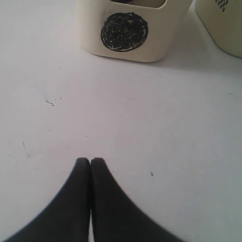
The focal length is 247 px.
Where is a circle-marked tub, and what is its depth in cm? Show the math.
Location: (163, 41)
Edge pixels: (78, 31), (175, 31)
Apparent span = 175 - 78 = 97 px
Physical span ≈ 11.0 cm
Depth = focal length * physical span / apparent span = 247 * 11.0 / 97 = 28.0 cm
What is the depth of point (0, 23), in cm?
36.0
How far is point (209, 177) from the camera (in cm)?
22.0
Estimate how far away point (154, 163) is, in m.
0.226
